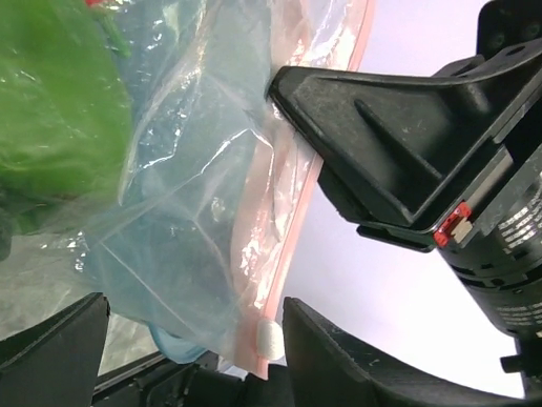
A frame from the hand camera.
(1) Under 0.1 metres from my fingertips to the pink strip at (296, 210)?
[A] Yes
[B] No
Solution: A
